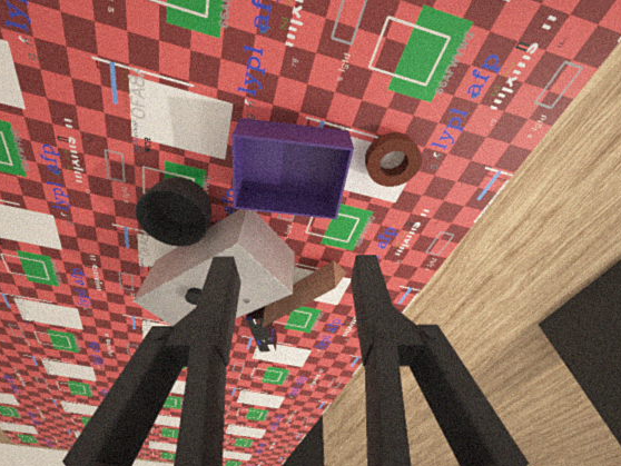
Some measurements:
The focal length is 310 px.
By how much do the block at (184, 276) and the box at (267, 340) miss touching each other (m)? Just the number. 0.057
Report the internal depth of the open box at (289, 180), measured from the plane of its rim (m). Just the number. 0.044
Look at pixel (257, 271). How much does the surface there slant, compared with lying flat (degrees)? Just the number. 1
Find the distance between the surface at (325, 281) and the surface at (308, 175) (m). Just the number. 0.167
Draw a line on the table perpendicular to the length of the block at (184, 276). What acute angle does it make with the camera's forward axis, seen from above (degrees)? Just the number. 34
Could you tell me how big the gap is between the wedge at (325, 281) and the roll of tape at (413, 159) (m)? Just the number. 0.153
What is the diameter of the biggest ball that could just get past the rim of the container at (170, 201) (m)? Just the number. 0.086
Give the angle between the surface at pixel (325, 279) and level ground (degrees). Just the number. 90
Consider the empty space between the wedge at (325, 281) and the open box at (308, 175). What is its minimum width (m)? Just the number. 0.115
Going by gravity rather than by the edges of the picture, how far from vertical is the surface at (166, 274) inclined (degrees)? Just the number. 0
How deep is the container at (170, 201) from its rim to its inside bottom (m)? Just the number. 0.039
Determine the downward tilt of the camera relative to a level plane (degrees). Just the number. 50
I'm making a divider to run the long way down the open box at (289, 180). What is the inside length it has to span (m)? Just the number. 0.118
